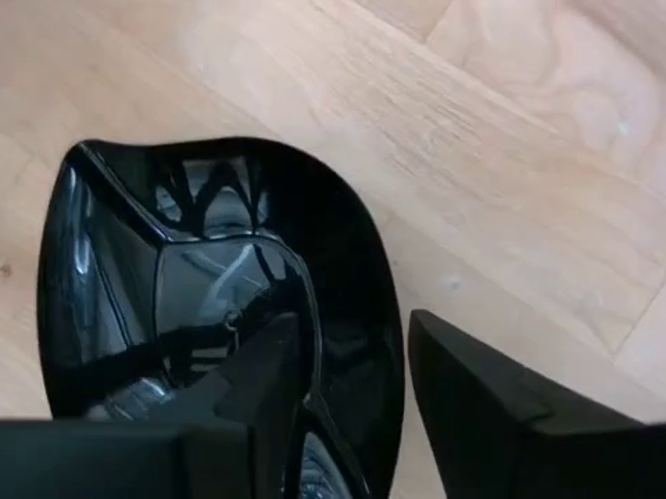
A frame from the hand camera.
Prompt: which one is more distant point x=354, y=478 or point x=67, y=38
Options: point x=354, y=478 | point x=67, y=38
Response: point x=67, y=38

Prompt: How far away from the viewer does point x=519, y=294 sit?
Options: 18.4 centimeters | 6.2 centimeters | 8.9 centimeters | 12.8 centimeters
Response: 12.8 centimeters

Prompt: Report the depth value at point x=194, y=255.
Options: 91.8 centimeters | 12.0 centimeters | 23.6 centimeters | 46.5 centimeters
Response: 12.0 centimeters

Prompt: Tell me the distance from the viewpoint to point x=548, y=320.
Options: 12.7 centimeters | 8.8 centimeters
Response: 12.7 centimeters

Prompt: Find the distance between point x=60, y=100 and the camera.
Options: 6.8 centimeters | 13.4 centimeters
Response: 13.4 centimeters

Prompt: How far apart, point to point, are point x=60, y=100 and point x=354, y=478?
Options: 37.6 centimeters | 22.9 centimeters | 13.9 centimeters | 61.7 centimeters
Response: 13.9 centimeters

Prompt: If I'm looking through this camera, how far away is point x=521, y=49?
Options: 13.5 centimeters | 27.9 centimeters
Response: 13.5 centimeters

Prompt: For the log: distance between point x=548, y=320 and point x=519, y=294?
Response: 1.1 centimeters

